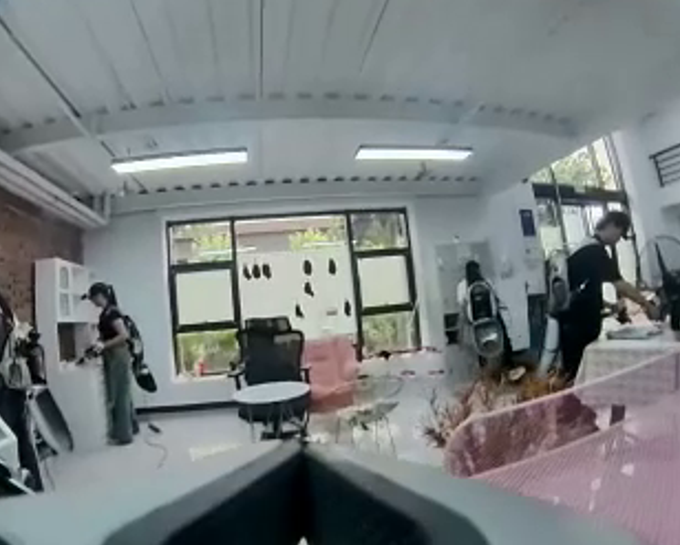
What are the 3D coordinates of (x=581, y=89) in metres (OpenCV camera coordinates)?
(2.268, -1.700, 2.572)

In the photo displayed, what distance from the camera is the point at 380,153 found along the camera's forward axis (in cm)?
295.2

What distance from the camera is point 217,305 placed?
4.156 meters

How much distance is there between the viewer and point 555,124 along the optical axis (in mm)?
3143

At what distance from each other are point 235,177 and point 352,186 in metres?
1.604

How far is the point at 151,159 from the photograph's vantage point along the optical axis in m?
2.476

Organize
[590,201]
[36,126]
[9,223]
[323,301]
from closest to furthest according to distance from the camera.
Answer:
[36,126] < [9,223] < [323,301] < [590,201]

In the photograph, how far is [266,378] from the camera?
2.749m

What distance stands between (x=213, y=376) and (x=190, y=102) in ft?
10.073

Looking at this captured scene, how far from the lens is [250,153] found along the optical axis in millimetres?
3388

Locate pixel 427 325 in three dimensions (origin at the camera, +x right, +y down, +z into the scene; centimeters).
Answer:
(122.0, 73.5, 458.1)

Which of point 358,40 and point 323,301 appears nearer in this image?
point 358,40

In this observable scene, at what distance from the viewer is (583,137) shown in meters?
3.143

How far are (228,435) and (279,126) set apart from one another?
111.27 inches

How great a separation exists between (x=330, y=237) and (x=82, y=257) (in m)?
3.366

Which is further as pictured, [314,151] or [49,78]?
[314,151]

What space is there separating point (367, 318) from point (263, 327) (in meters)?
2.024

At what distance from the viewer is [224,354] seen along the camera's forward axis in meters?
4.099

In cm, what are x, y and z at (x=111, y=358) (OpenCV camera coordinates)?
(-219.1, 82.9, 274.2)

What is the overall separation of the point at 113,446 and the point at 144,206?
2.927 m

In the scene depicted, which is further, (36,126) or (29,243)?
(29,243)

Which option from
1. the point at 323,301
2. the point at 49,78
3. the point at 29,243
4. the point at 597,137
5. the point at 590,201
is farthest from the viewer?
the point at 590,201

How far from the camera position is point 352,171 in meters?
4.222
